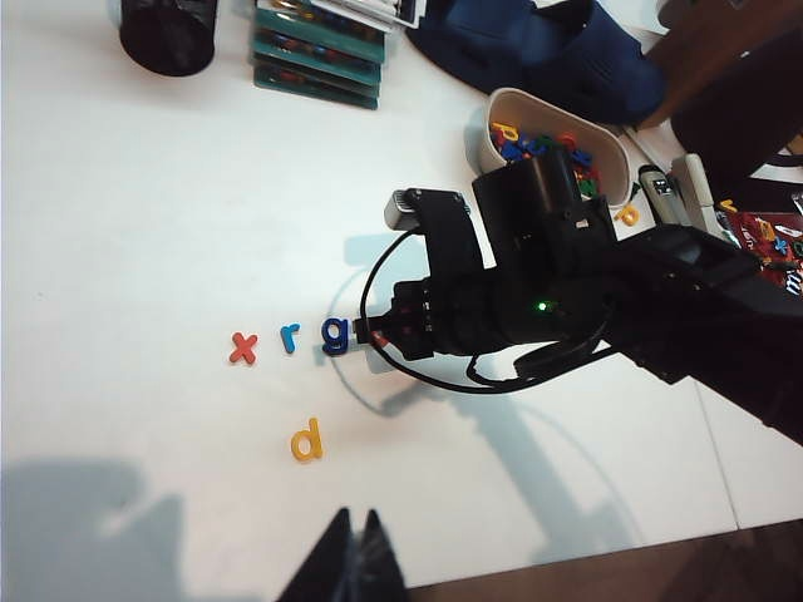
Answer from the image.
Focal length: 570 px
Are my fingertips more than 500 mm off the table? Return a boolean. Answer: False
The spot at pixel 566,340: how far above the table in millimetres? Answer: Approx. 212 mm
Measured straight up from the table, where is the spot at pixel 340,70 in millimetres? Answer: Approx. 27 mm
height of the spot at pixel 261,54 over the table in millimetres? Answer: Approx. 21 mm
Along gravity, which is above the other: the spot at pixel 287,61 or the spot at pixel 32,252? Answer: The spot at pixel 287,61
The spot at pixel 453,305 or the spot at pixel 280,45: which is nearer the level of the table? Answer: The spot at pixel 280,45
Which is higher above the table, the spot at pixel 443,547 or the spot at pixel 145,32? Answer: The spot at pixel 145,32
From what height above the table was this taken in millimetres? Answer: Approx. 462 mm
